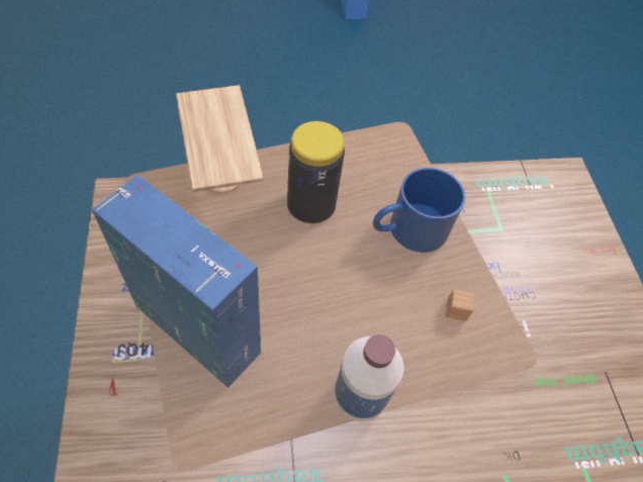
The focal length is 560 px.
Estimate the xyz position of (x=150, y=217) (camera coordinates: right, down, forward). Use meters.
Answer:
(-0.164, -0.022, 0.524)

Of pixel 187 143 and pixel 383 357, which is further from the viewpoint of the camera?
pixel 187 143

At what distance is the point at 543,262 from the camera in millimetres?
789

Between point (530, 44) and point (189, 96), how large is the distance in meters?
1.623

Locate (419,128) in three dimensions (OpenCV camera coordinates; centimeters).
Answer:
(30.4, -35.1, 175.2)

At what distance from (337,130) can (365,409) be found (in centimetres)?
33.8

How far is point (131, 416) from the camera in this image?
0.629 meters

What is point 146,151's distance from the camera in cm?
162.2

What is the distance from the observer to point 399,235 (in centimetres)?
77.5

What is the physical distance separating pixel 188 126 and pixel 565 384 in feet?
1.924

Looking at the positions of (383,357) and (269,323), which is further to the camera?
(269,323)

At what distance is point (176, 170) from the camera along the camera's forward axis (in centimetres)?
82.8

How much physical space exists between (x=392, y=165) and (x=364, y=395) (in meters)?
0.409

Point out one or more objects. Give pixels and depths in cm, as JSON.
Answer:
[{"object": "block", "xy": [460, 305], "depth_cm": 70.4}, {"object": "jar", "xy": [314, 171], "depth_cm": 69.1}, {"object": "mug", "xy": [429, 200], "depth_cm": 81.1}, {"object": "box", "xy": [184, 278], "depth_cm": 49.2}]

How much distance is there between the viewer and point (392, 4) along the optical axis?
82.50 inches

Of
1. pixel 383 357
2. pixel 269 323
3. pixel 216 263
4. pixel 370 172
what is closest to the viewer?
pixel 216 263

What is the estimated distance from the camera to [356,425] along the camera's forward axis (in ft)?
2.116

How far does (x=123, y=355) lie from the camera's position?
668 millimetres
